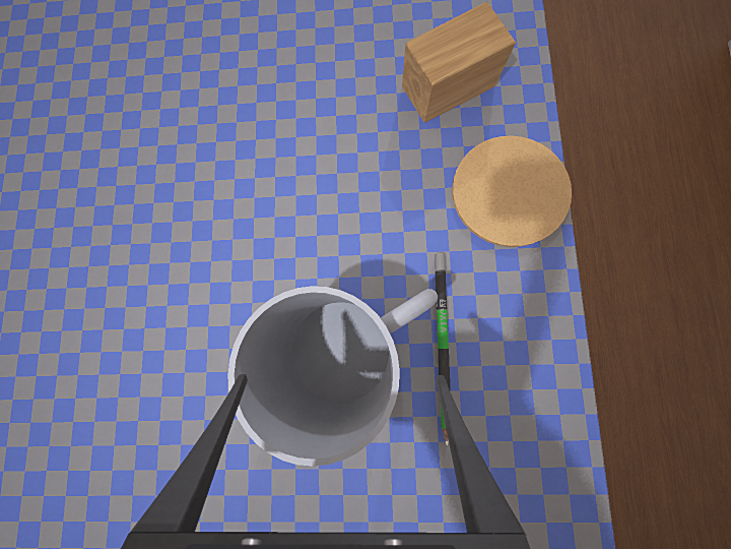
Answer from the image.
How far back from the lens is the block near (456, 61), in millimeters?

The depth is 223 millimeters.

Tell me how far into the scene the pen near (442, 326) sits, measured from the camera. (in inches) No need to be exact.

9 inches.

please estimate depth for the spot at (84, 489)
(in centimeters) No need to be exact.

About 24 centimeters from the camera.

